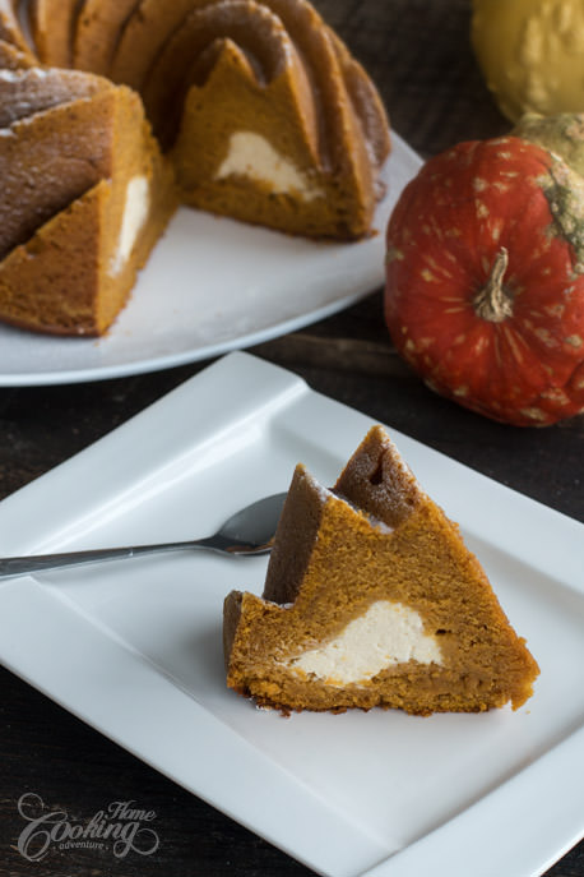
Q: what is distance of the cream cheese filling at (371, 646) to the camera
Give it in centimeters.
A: Around 52.5 cm
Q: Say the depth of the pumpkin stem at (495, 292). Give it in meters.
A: Around 0.611 m
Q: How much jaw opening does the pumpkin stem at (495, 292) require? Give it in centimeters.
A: Around 1.1 cm
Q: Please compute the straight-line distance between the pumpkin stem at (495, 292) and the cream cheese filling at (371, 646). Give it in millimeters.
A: Around 156 mm
